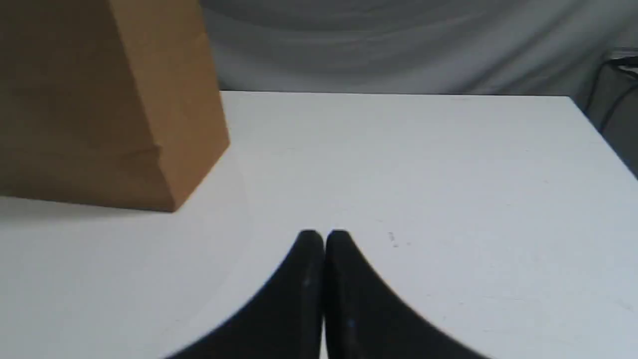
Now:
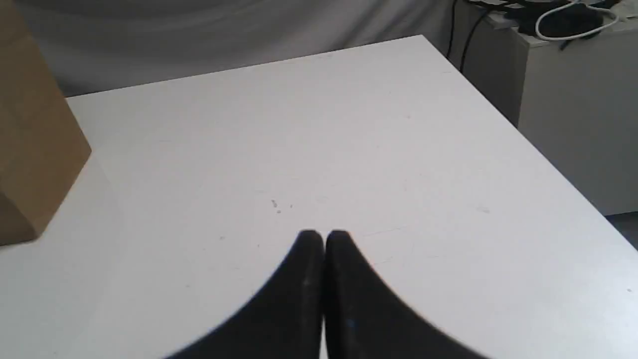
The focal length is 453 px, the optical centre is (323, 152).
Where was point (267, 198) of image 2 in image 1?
[383, 228]
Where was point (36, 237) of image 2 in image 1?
[173, 210]
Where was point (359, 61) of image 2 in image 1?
[494, 110]
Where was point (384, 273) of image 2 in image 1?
[498, 341]
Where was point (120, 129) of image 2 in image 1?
[255, 129]
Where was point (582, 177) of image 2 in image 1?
out of view
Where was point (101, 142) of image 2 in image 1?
[240, 137]
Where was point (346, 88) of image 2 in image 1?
[477, 135]
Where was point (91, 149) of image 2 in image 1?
[230, 142]
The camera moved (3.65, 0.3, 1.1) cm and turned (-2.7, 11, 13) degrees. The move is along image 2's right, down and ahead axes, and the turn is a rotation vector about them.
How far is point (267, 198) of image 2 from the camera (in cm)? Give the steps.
Match in image 1: (383, 228)
Lens distortion: small
With the camera's turn undone = (383, 228) rotated by (2.7, -11, -13) degrees = (309, 200)
Disparity in x = 309 - 267 = 42 px
Pixels from centre = 309 - 323 = -14 px
Depth = (focal length · move right - pixels from centre · move ahead) / disparity = (453 · 3.65 - (-14) · 1.1) / 42 = (1653.45 - (-15.4)) / 42 = 1668.85 / 42 = 39.7 cm
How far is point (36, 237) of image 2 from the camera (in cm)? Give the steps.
Match in image 1: (173, 210)
Lens distortion: small
With the camera's turn undone = (173, 210) rotated by (2.7, -11, -13) degrees = (87, 238)
Disparity in x = 87 - 36 = 51 px
Pixels from centre = 87 - 323 = -236 px
Depth = (focal length · move right - pixels from centre · move ahead) / disparity = (453 · 3.65 - (-236) · 1.1) / 51 = (1653.45 - (-259.6)) / 51 = 1913.05 / 51 = 37.5 cm
